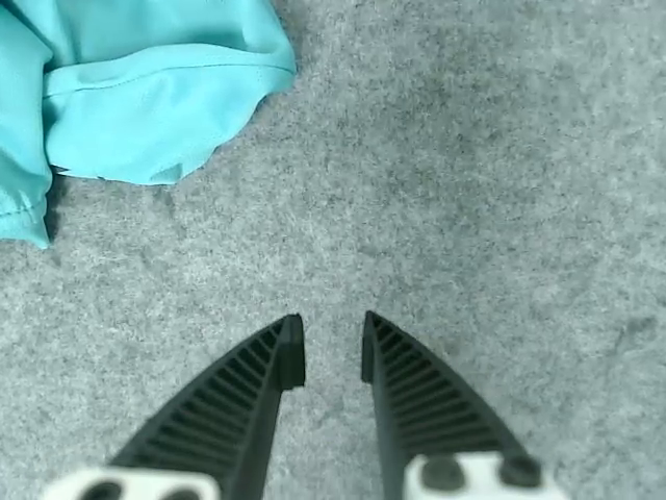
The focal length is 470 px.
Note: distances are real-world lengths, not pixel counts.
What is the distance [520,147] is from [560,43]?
0.159ft

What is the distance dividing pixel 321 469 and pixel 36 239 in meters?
0.17

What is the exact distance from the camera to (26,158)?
182 mm

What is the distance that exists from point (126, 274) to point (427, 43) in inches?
6.78

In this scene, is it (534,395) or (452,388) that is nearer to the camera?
(452,388)

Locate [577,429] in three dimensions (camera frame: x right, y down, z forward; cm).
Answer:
(12.2, 8.9, 23.6)

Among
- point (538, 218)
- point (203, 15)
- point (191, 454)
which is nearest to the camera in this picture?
point (191, 454)

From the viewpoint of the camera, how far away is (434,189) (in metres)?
0.22

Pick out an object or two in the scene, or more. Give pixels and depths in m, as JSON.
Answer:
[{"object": "stitched hem", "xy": [167, 71], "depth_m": 0.174}]

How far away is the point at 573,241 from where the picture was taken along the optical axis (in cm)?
22.4

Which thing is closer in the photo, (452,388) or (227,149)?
(452,388)

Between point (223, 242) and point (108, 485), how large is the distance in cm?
15.4

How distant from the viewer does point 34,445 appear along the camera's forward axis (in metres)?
0.23

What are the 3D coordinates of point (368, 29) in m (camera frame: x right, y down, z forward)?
(0.016, -0.098, 0.209)

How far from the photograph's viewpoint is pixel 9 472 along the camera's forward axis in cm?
22.9

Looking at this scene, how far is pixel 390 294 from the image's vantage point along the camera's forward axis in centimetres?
22.4

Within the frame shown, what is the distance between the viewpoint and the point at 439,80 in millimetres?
213

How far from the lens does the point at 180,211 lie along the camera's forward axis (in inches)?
8.52
